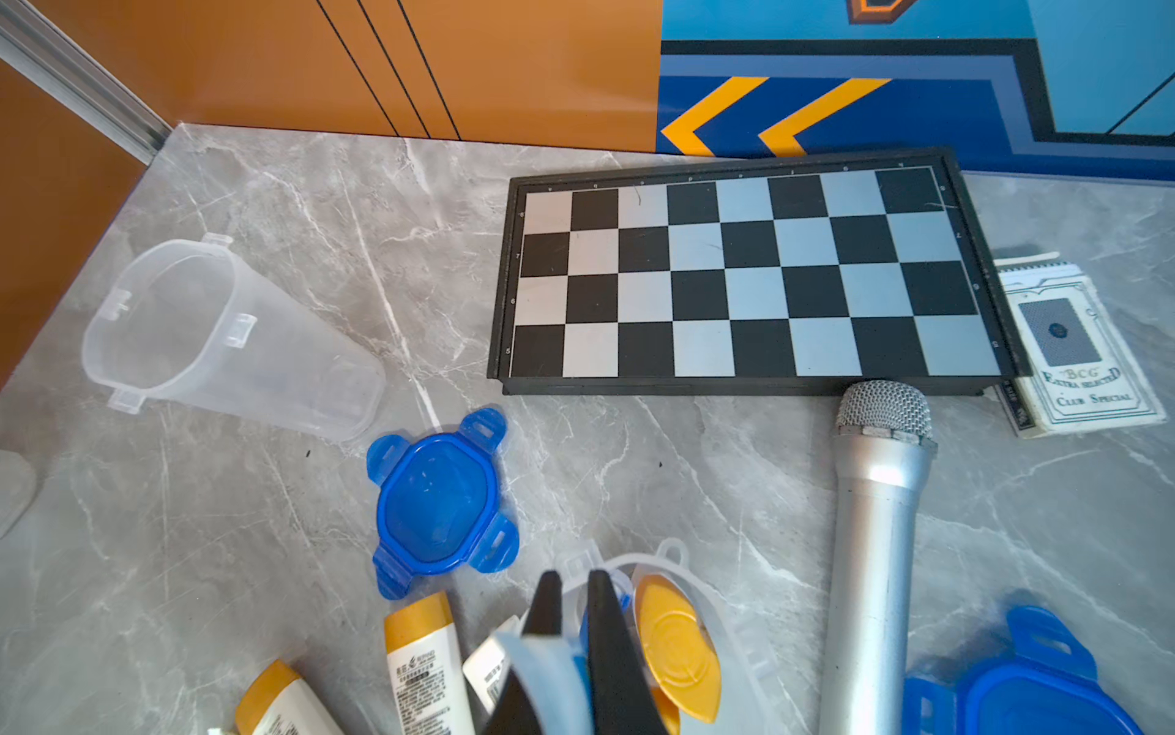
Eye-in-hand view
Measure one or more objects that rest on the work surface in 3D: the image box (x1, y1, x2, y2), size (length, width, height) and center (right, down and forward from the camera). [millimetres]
- blue plastic lid: [367, 408, 518, 600], [99, 98, 15], [-101, 83, 280] mm

